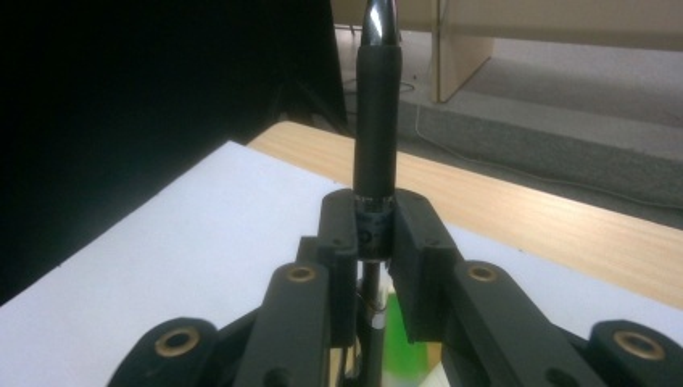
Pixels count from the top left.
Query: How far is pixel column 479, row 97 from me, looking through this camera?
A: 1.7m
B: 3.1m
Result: A
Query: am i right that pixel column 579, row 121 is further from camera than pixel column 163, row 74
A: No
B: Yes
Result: B
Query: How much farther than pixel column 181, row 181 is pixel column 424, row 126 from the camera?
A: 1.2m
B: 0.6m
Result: A
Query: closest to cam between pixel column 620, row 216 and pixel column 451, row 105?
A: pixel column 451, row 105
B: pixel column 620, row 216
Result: B
